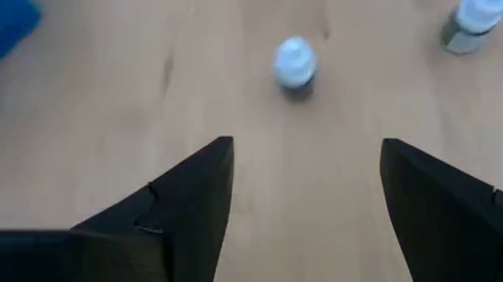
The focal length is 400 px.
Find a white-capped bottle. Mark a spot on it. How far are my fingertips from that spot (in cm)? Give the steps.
Where the fingertips would meet: pixel (306, 155), depth ≈ 11.0 cm
White-capped bottle: pixel (476, 16), depth ≈ 17.2 cm
Forward = object depth - fingertip depth = 17.2 - 11.0 = 6.2 cm
Right of the fingertips ≈ 8.1 cm
Down from the fingertips ≈ -4.9 cm
Total distance = √(forward² + right² + down²) = √(6.2² + 8.1² + (-4.9)²) = 11.3 cm
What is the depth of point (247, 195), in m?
0.193
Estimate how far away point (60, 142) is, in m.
0.214
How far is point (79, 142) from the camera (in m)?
0.212
